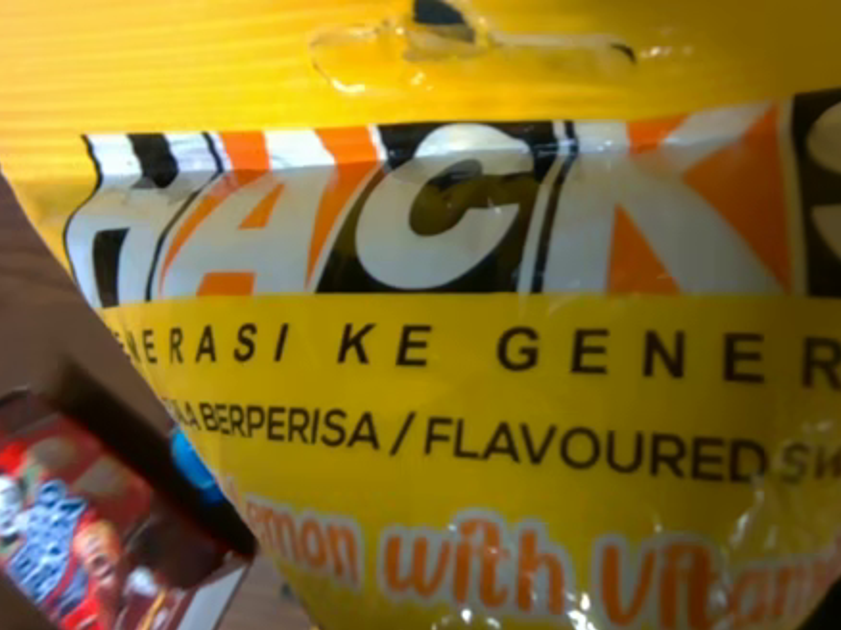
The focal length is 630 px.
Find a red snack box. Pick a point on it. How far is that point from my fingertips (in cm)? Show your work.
Where the fingertips would meet: pixel (511, 572), depth ≈ 9.5 cm
Red snack box: pixel (123, 573), depth ≈ 26.5 cm
Ahead = object depth - fingertip depth = 26.5 - 9.5 = 17.0 cm
Right of the fingertips ≈ -16.6 cm
Down from the fingertips ≈ 6.4 cm
Straight-line distance = √(ahead² + right² + down²) = √(17.0² + (-16.6)² + 6.4²) = 24.6 cm
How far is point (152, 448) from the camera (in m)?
0.315
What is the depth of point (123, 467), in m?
0.294
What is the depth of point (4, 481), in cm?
28.4
